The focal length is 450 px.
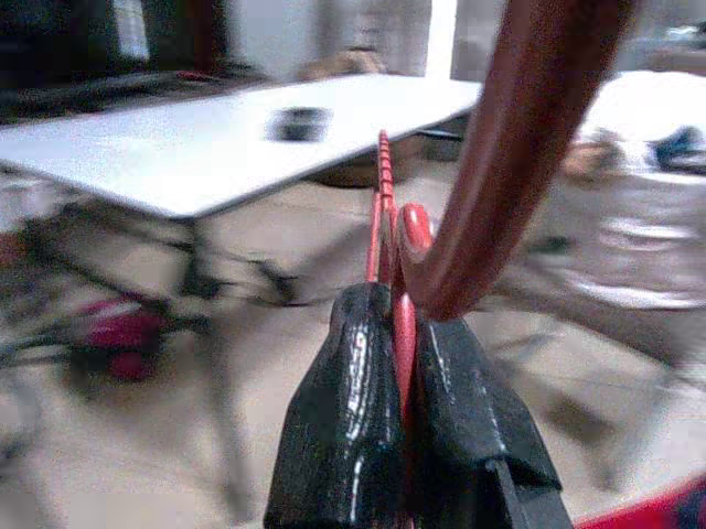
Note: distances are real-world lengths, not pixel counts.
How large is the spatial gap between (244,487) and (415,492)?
91.4 cm

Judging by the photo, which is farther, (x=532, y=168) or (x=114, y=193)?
(x=114, y=193)

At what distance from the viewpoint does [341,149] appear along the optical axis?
76.6 cm

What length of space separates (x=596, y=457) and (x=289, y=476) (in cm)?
110.3

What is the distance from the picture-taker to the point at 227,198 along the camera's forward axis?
0.56 meters

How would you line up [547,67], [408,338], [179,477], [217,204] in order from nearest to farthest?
[547,67] < [408,338] < [217,204] < [179,477]

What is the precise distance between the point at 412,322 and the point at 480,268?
23 millimetres

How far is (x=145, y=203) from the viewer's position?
0.54 metres

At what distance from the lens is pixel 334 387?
0.06 m

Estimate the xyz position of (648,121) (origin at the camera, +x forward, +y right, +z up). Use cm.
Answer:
(68.6, 45.1, 21.4)

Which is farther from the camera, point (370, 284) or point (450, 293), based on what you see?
point (370, 284)

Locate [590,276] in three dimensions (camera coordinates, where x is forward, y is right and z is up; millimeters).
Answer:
(827, 436, -28)

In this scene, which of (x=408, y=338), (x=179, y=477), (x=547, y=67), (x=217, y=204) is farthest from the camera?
(x=179, y=477)

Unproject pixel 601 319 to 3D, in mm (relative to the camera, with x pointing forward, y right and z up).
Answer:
(818, 452, -107)

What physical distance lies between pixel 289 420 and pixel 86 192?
648 millimetres

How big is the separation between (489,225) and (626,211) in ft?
2.62

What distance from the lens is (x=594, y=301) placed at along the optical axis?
2.652 ft

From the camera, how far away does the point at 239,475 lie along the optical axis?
80.0cm

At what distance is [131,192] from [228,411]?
1.221ft

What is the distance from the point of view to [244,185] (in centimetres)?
60.0

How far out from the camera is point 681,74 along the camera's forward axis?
0.77 meters

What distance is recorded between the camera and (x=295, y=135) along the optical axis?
837 millimetres

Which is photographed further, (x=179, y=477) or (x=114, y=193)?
(x=179, y=477)
